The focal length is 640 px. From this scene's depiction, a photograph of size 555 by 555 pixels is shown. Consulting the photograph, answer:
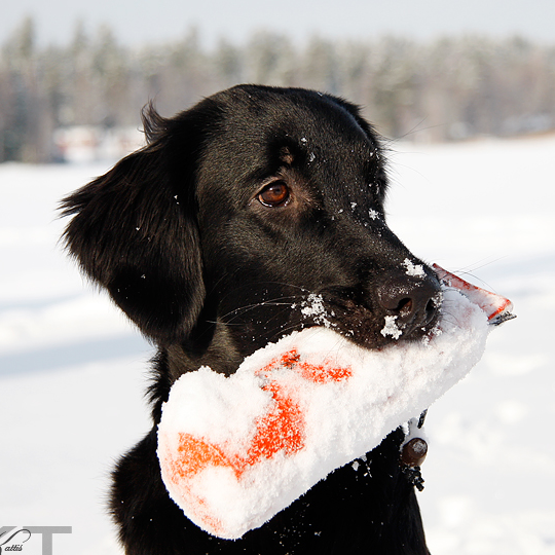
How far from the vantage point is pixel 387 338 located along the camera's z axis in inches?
73.9

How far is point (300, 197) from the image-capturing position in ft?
7.45

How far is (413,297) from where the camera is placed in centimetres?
182

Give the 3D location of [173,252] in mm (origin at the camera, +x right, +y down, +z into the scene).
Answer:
(-377, -91, 2312)

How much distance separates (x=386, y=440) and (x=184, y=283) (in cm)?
92

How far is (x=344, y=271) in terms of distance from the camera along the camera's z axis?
2.09 m

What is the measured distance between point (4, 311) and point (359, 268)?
302 inches

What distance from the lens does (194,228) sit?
7.76 ft

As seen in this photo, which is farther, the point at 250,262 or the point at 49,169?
the point at 49,169

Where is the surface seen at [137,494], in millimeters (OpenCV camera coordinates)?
(-520, 806, 2383)

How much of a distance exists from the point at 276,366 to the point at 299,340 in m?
0.15

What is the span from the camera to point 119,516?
2488 mm

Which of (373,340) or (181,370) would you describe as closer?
(373,340)

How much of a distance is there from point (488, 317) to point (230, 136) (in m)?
1.16

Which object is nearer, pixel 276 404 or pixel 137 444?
pixel 276 404

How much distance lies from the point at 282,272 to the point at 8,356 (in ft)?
17.8

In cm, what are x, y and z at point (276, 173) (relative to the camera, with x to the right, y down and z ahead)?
(0, -38, 230)

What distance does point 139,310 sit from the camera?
7.50ft

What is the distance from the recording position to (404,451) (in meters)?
2.22

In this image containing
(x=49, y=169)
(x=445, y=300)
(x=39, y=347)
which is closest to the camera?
(x=445, y=300)

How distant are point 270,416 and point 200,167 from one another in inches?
44.3

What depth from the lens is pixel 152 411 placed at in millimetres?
2615

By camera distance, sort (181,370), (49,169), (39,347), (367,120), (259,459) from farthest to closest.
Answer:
(49,169)
(39,347)
(367,120)
(181,370)
(259,459)
